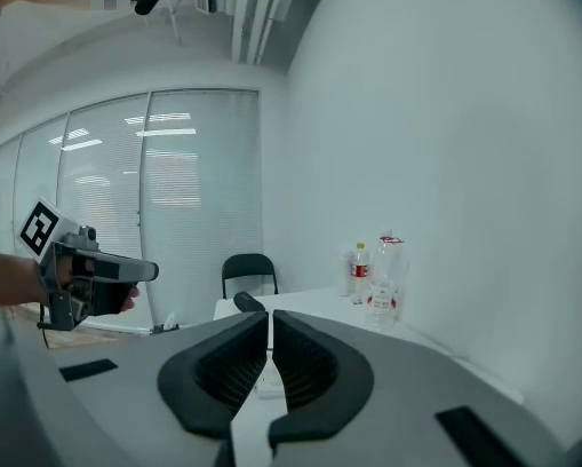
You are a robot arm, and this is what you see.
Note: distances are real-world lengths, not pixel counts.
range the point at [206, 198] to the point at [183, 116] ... 0.8 m
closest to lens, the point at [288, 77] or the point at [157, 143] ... The point at [157, 143]
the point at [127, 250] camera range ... 1.2 m
